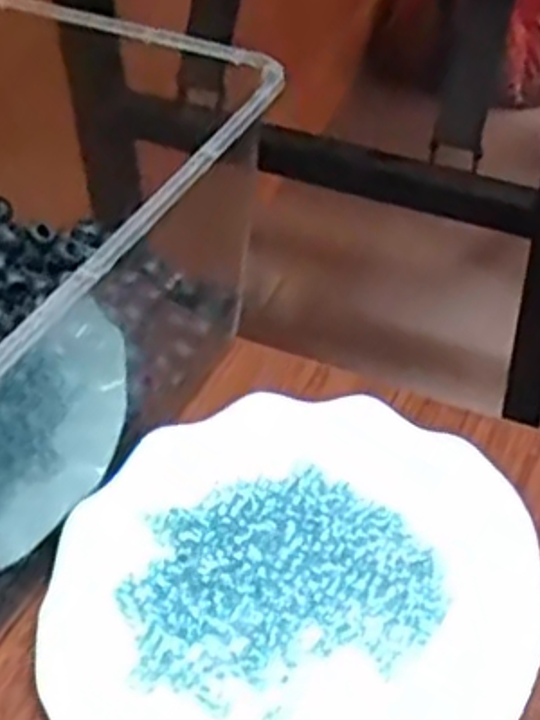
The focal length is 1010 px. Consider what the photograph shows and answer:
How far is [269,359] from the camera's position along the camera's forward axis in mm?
516

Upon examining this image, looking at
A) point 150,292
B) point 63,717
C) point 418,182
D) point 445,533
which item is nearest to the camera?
point 63,717

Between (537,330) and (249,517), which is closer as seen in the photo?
(249,517)

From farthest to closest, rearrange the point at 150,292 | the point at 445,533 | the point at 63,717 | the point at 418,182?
the point at 418,182 > the point at 150,292 > the point at 445,533 > the point at 63,717

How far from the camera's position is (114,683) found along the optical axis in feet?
1.23

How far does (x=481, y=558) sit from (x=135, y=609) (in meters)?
0.14

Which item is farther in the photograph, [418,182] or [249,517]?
[418,182]

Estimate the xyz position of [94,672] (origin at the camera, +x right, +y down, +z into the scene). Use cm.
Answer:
(-6.2, 11.2, 37.6)

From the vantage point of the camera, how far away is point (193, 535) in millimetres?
416

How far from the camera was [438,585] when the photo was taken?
39.9cm

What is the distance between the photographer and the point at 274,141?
0.70 m

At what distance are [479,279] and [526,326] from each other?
65.7 cm

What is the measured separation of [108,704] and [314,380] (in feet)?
0.62

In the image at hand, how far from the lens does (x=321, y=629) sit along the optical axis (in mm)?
393

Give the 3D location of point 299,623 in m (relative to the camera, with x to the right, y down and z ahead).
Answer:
(0.012, 0.102, 0.396)

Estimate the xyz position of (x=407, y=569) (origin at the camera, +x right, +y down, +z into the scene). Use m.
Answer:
(0.055, 0.084, 0.405)

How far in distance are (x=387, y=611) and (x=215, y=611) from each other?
6.7 centimetres

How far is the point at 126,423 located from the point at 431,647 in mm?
156

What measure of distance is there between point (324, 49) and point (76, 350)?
1.38 metres

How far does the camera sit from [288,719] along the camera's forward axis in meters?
0.37

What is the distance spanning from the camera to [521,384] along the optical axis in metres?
0.73

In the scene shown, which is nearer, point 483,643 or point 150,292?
point 483,643

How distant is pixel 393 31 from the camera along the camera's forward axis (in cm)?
154.9
